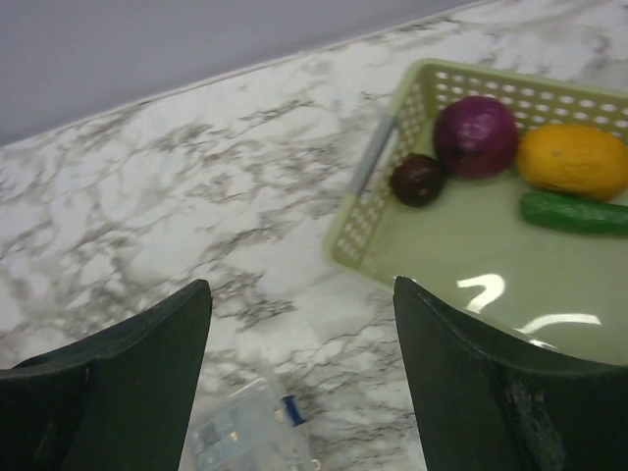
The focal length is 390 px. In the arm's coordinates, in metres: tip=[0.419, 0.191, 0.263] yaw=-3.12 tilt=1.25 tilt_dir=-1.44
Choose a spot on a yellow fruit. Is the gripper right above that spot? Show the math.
Yellow fruit: pixel (574, 159)
Spot straight below the gripper: (395, 343)
Gap right in the image ≈ 0.162 m
Gap up in the image ≈ 0.129 m
Image right, in the arm's axes = (cos(yaw), sin(yaw)) = (cos(-3.12), sin(-3.12)) = (-1.000, -0.022)
Image up, in the arm's axes = (-sin(yaw), cos(yaw)) = (0.022, -1.000)
Move = gap right × image right + gap up × image up = 0.162 × (-1.000, -0.022) + 0.129 × (0.022, -1.000) = (-0.159, -0.133) m
New position = tip + move = (0.419, 0.191) + (-0.159, -0.133) = (0.260, 0.058) m
Distance to move = √((-0.159)² + (-0.133)²) = 0.207 m
Lined up (within 0.02 m)? 0.207 ≥ 0.02, so no
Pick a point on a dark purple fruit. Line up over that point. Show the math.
Dark purple fruit: pixel (417, 181)
Spot straight below the gripper: (395, 343)
Gap right in the image ≈ 0.039 m
Gap up in the image ≈ 0.140 m
Image right, in the arm's axes = (cos(yaw), sin(yaw)) = (cos(-3.12), sin(-3.12)) = (-1.000, -0.022)
Image up, in the arm's axes = (-sin(yaw), cos(yaw)) = (0.022, -1.000)
Move = gap right × image right + gap up × image up = 0.039 × (-1.000, -0.022) + 0.140 × (0.022, -1.000) = (-0.036, -0.141) m
New position = tip + move = (0.419, 0.191) + (-0.036, -0.141) = (0.383, 0.050) m
Distance to move = √((-0.036)² + (-0.141)²) = 0.146 m
Lined up before the move (within 0.02 m)? 0.146 ≥ 0.02, so no
